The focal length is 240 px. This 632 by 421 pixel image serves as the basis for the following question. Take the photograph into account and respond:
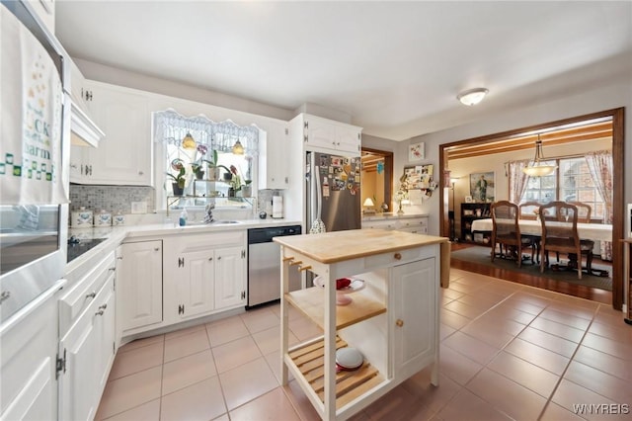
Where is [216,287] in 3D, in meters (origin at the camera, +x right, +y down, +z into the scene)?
(-0.95, 0.73, 2.25)

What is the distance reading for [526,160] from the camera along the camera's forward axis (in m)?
5.84

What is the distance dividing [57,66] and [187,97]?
2.06 m

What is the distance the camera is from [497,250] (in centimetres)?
545

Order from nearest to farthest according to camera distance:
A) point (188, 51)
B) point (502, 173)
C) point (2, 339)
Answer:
point (2, 339) → point (188, 51) → point (502, 173)

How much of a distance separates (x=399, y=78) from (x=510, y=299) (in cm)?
280

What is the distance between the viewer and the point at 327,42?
6.37 ft

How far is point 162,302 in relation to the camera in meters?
2.01

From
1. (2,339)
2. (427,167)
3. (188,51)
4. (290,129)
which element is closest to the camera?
(2,339)

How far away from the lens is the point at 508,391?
143cm

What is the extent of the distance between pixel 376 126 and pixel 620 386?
3718 millimetres

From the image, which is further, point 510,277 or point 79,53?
point 510,277

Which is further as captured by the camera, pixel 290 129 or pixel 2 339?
pixel 290 129

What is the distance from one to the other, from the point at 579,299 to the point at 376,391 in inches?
123

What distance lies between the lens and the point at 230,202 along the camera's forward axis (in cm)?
295

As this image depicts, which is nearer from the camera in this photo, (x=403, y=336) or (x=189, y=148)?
(x=403, y=336)

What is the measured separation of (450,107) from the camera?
325 cm

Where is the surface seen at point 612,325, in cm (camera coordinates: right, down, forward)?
(271, 105, 216)

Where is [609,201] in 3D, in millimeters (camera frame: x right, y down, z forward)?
(6017, -192, 4840)

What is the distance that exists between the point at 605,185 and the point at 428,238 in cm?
612

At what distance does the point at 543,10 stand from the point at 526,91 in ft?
4.74

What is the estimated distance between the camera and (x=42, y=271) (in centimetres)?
69

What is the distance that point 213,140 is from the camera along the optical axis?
269 centimetres
